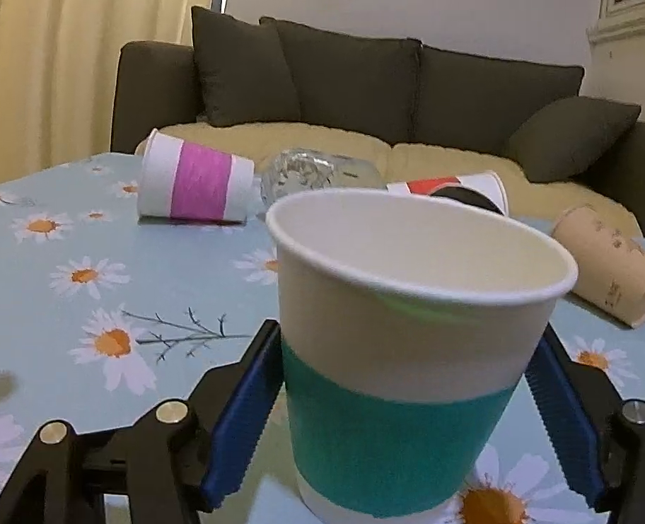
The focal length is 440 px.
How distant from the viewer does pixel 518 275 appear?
4.22 inches

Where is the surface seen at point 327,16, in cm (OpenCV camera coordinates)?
(-1.0, -85.6, 135.7)

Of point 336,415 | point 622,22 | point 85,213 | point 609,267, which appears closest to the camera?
point 336,415

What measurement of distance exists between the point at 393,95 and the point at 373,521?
4.241ft

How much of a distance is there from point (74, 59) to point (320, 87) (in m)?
0.73

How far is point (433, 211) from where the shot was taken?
124 millimetres

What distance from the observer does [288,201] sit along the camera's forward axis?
109 millimetres

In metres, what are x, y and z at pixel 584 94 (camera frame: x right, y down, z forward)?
(0.930, -0.599, 1.269)

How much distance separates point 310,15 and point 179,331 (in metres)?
1.47

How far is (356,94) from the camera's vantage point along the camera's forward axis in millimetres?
1240

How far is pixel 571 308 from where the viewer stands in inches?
10.64

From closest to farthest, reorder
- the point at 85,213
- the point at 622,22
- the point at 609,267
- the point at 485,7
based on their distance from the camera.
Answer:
the point at 609,267
the point at 85,213
the point at 622,22
the point at 485,7

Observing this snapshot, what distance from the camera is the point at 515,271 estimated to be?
0.11 m

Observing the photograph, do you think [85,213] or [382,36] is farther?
[382,36]

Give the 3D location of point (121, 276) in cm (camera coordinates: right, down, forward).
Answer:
(-12.6, 1.1, 25.0)

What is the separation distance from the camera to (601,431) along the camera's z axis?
65 millimetres

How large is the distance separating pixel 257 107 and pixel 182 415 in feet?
3.60

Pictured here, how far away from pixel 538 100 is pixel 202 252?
1.18 m

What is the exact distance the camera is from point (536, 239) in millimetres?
104

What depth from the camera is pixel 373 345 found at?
0.258 feet

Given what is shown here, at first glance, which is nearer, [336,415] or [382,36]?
[336,415]

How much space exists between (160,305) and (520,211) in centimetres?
73.0

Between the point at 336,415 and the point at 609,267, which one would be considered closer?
the point at 336,415
